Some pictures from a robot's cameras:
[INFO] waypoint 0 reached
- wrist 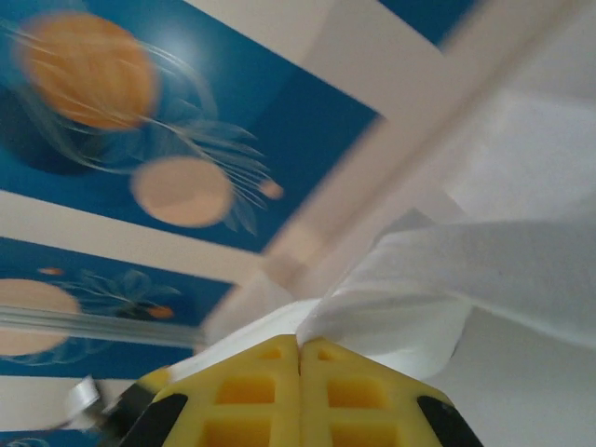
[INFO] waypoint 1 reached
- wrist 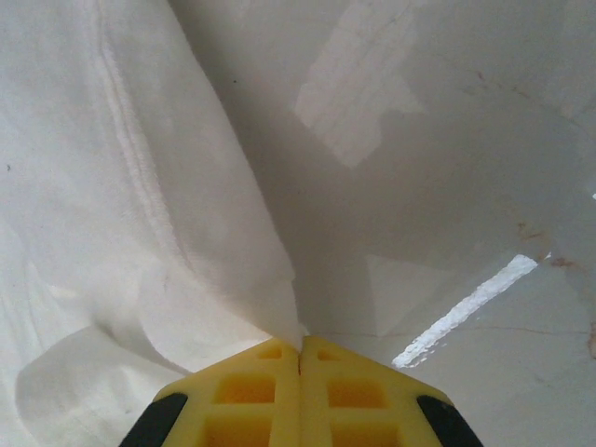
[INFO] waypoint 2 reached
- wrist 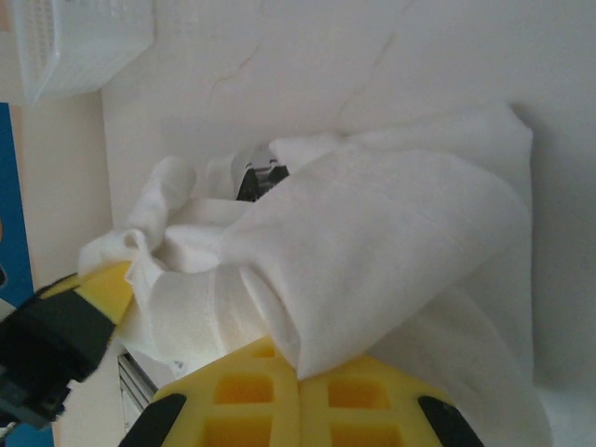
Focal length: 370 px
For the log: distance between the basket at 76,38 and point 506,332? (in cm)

41.3

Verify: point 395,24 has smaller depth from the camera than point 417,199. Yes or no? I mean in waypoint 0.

Yes

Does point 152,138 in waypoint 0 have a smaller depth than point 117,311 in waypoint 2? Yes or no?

No

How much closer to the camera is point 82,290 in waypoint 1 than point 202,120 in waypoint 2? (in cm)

17.2

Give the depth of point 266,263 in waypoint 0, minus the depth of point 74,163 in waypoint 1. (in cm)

72.6

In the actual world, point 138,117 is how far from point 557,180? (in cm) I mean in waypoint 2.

49.2

